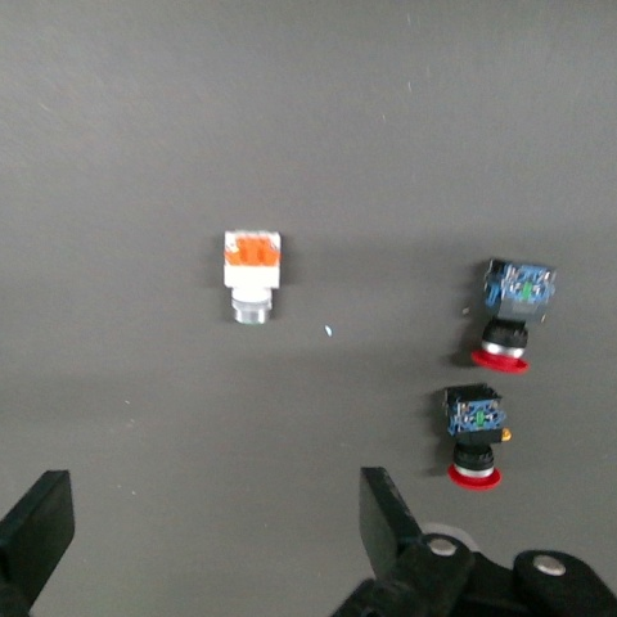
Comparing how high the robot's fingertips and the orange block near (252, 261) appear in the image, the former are lower.
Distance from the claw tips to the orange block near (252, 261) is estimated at 7.8 inches.
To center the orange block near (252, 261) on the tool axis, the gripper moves 0.5 inches to the right and 3.2 inches up.
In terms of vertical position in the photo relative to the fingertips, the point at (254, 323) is further up.
